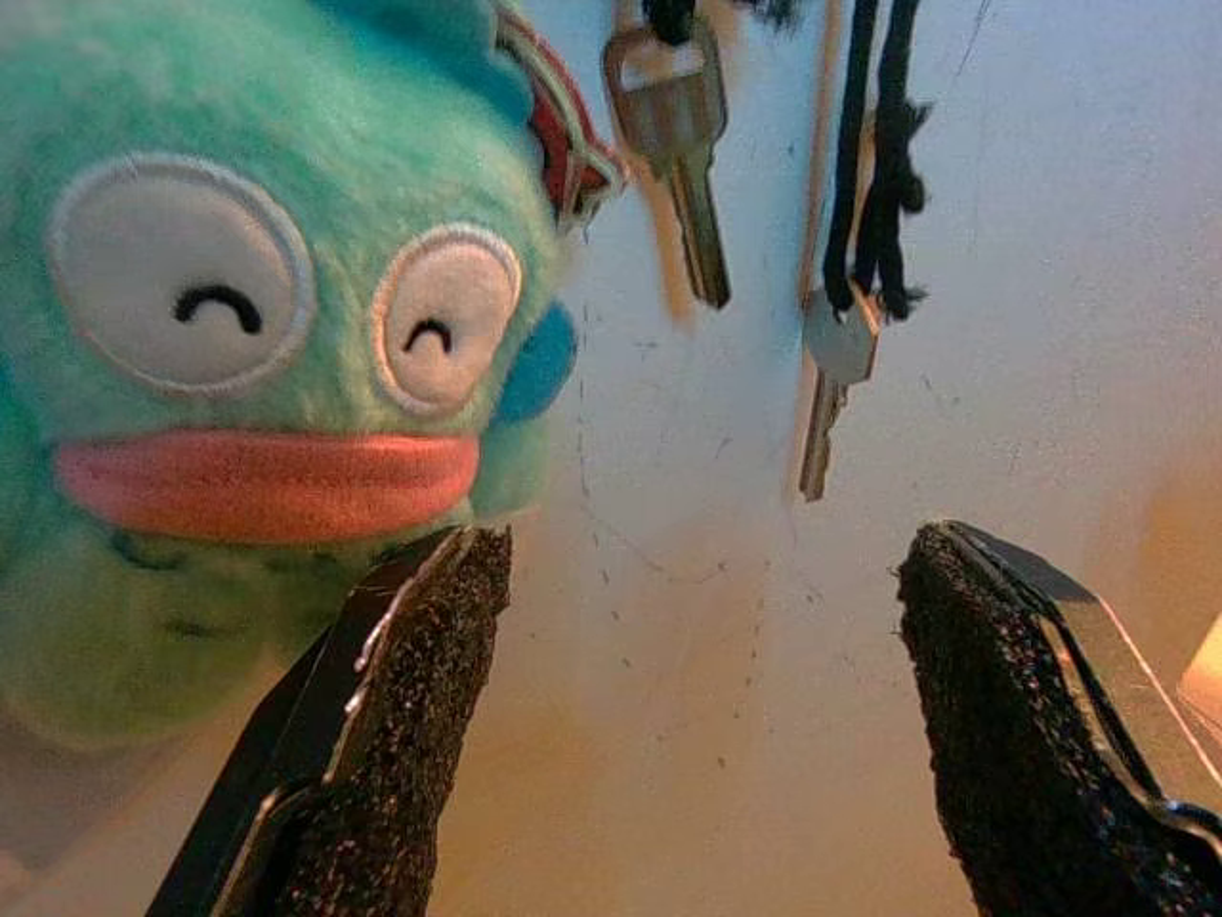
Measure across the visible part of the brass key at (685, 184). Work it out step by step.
Real size: about 4.5 cm
Edges: (657, 39), (708, 302)
Apparent size = sqrt((708 - 657)^2 + (302 - 39)^2) = 268 px
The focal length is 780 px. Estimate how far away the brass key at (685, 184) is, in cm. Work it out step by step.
Depth = focal length * real size / apparent size = 780 * 4.5 / 268 = 13.1 cm
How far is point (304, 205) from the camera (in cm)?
7.7
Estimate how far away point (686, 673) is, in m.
0.192
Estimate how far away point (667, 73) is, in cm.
12.3
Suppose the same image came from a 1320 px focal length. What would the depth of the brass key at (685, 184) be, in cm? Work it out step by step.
Depth = focal length * real size / apparent size = 1320 * 4.5 / 268 = 22.2 cm
